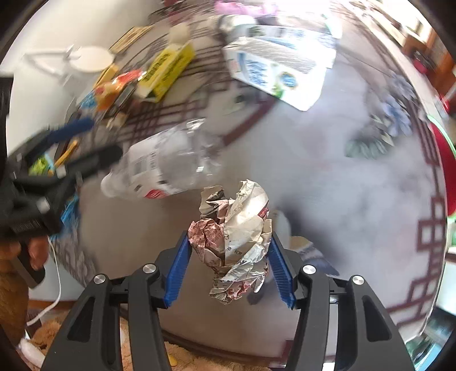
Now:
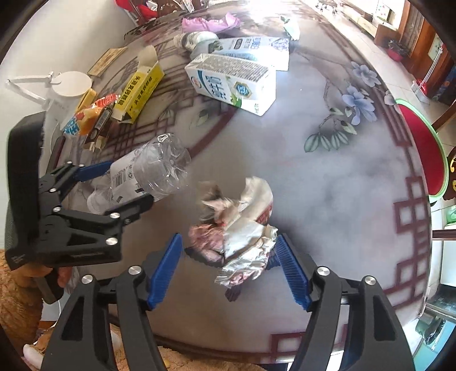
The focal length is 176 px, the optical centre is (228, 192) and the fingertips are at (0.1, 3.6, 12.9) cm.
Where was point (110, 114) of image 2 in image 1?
[133, 90]
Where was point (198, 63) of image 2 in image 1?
[239, 45]
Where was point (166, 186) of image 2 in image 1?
[193, 179]
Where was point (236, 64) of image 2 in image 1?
[281, 52]
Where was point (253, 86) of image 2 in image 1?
[301, 78]
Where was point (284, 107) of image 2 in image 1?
[325, 106]
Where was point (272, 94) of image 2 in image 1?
[318, 90]
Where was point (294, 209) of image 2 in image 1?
[328, 215]
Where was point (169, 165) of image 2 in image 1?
[199, 156]
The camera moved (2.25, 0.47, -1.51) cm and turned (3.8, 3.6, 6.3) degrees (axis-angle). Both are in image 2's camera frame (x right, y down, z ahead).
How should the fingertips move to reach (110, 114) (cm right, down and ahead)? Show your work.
Match in image 1: (133, 90)
Lens distortion: too large to triangulate
Depth by eye ~ 21.5 cm
Right of the camera ~ -19.0 cm
Down from the camera ~ -12.5 cm
From the fingertips = (right, down, depth) - fingertips = (-19.0, -12.5, 21.5) - (0.1, 3.6, 12.9) = (-19.1, -16.1, 8.6) cm
Between the fingers? no
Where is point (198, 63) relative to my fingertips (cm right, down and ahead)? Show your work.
Match in image 1: (239, 45)
Lens distortion: too large to triangulate
Depth by eye ~ 17.5 cm
Right of the camera ~ -3.8 cm
Down from the camera ~ -16.2 cm
From the fingertips = (right, down, depth) - fingertips = (-3.8, -16.2, 17.5) - (0.1, 3.6, 12.9) = (-3.9, -19.8, 4.6) cm
Between the fingers? no
